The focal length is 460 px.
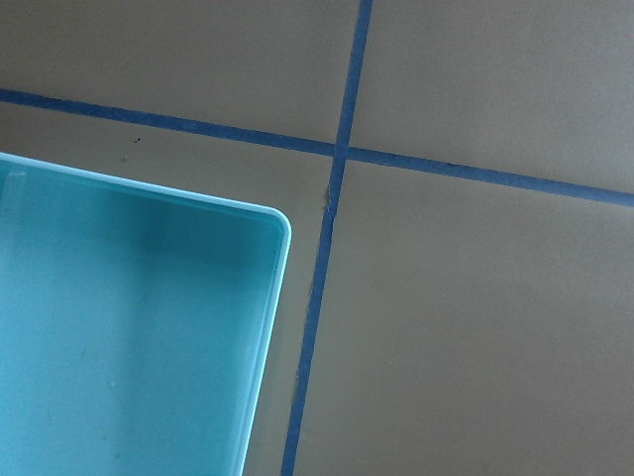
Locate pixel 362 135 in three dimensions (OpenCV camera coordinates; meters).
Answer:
(0.035, -0.081, 0.365)

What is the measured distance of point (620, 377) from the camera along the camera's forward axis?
1.224ft

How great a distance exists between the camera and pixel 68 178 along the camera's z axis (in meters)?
0.36

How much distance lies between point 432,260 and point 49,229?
30.7 cm

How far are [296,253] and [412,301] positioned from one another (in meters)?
0.10

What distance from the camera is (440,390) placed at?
0.37m

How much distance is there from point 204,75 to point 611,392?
0.42 meters

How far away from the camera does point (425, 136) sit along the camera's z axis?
0.37 metres

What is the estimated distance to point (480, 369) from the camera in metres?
0.37

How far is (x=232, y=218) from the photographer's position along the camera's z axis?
36.5 cm

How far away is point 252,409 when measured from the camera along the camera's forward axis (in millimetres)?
371

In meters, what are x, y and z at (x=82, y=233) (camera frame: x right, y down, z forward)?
(-0.187, -0.002, 0.364)

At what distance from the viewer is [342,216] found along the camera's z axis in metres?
0.37

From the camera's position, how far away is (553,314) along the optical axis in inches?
14.60

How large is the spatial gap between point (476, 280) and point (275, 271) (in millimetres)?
162

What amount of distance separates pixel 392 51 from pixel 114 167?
240 mm

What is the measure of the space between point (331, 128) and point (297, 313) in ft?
0.49

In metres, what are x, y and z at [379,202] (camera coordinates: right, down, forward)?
(0.049, -0.027, 0.367)
